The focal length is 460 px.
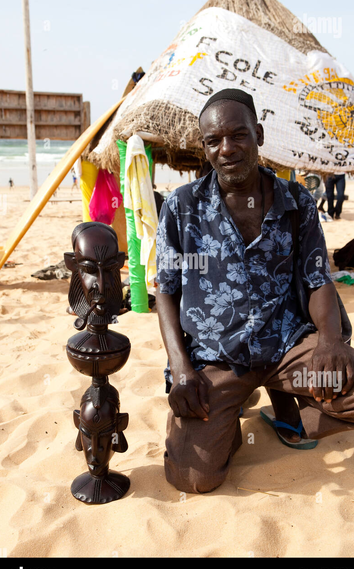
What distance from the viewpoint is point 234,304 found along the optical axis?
220 cm

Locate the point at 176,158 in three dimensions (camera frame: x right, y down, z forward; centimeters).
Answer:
(-1, -178, 655)

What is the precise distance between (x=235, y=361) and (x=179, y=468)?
0.55 meters

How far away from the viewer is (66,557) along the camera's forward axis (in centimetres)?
173

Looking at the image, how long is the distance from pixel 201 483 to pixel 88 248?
1161 mm

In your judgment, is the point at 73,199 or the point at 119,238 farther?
the point at 73,199

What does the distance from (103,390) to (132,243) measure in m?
2.95

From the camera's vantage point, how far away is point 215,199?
227 cm

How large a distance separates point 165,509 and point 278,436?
834mm

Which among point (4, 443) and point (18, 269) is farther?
point (18, 269)

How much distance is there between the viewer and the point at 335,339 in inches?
83.4

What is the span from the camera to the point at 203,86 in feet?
14.9

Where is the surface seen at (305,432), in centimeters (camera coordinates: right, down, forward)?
(69, 79, 248)

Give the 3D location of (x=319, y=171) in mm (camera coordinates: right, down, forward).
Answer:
(1543, -1226, 5014)

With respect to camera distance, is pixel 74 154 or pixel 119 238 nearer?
pixel 74 154

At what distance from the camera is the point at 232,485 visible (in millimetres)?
2161

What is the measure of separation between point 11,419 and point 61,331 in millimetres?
1604

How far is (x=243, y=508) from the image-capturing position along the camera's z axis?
1.97 metres

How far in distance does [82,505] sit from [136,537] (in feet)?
1.05

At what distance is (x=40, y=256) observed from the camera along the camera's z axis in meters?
7.61

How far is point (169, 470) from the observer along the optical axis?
85.0 inches

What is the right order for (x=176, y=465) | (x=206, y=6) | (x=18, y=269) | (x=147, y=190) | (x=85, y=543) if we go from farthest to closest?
(x=18, y=269) > (x=206, y=6) > (x=147, y=190) > (x=176, y=465) > (x=85, y=543)

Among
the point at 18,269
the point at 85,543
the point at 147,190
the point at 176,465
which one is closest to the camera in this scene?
the point at 85,543
